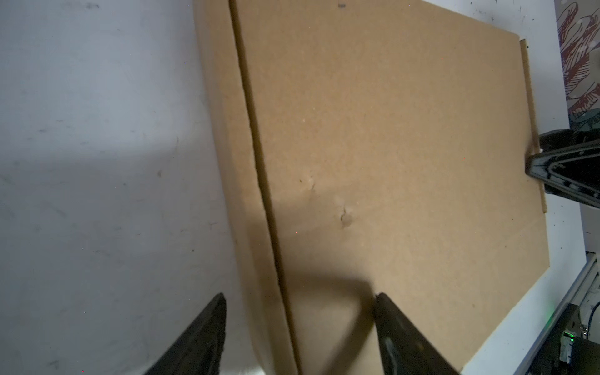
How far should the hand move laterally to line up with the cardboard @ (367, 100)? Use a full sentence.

The side offset from the fingertips to the cardboard @ (367, 100) works out to 0.033 m to the right.

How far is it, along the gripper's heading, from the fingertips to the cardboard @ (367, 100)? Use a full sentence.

In the pointing direction, the distance still to close between the jaws and the cardboard @ (367, 100) is 0.045 m.

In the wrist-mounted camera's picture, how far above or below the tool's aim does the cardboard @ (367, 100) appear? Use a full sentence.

The up/down move of the end effector in its own frame that lines it up with the cardboard @ (367, 100) is 0.075 m up.

